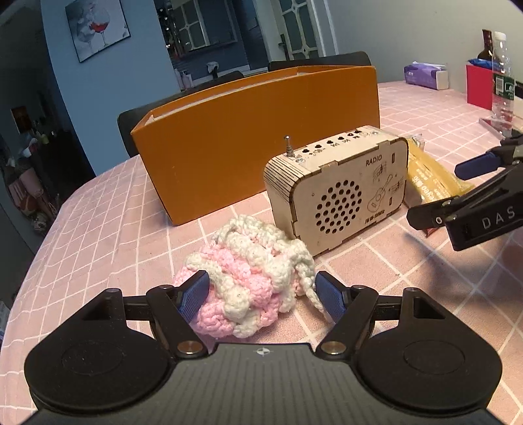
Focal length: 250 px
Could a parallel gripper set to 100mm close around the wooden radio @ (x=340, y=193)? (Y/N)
Y

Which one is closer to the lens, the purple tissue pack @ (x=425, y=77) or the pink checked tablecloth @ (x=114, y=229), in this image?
Between the purple tissue pack @ (x=425, y=77) and the pink checked tablecloth @ (x=114, y=229), the one closer to the camera is the pink checked tablecloth.

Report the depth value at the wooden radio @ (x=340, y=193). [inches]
Measured from the camera, the wooden radio @ (x=340, y=193) is 6.0in away.

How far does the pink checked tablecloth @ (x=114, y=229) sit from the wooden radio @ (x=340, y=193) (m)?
The direct distance between the wooden radio @ (x=340, y=193) and the pink checked tablecloth @ (x=114, y=229) works out to 0.287m.

